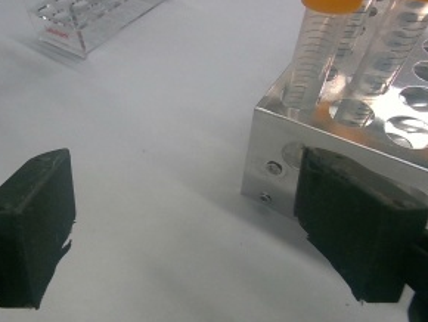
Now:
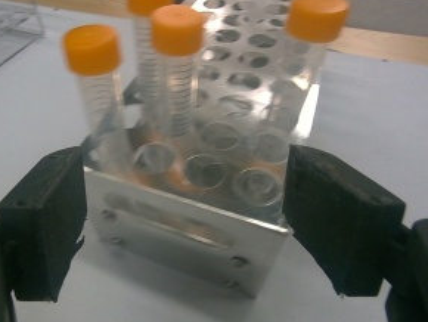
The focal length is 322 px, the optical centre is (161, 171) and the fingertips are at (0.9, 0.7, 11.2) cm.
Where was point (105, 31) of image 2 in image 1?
out of view
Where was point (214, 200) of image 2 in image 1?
[426, 161]
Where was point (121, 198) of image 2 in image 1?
[306, 150]
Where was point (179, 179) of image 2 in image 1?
[389, 137]
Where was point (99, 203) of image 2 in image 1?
[271, 152]
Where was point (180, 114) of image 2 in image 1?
[393, 70]
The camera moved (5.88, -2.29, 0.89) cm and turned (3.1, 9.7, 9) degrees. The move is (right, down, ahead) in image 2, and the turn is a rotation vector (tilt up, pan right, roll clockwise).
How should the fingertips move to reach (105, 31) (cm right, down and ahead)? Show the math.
Same point in image 1: out of view, so can't triangulate
Depth ≈ 11.8 cm
Right of the camera = (x - centre x) · depth / focal length = (105 - 161) · 11.8 / 322 = -2.1 cm
Down from the camera = (y - centre y) · depth / focal length = (31 - 171) · 11.8 / 322 = -5.1 cm
From the fingertips = (right, down, depth) - fingertips = (-2.1, -5.1, 11.8) - (0.9, 0.7, 11.2) = (-3.0, -5.8, 0.6) cm
Between the fingers? no
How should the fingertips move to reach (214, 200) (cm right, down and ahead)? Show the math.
Same point in image 1: (426, 161)
Lens distortion: small
Without the rotation = (426, 161) rotated by (-3.1, -9.7, -9) degrees = (342, 146)
Parallax in x = 342 - 214 = 128 px
Pixels from centre = 342 - 161 = 181 px
Depth = (focal length · move right - pixels from centre · move ahead) / parallax = (322 · 5.88 - 181 · 0.89) / 128 = (1893.36 - 161.09) / 128 = 1732.27 / 128 = 13.5 cm
Right of the camera = (x - centre x) · depth / focal length = (214 - 161) · 13.5 / 322 = 2.2 cm
Down from the camera = (y - centre y) · depth / focal length = (200 - 171) · 13.5 / 322 = 1.2 cm
From the fingertips = (right, down, depth) - fingertips = (2.2, 1.2, 13.5) - (0.9, 0.7, 11.2) = (1.3, 0.5, 2.3) cm
Between the fingers? no
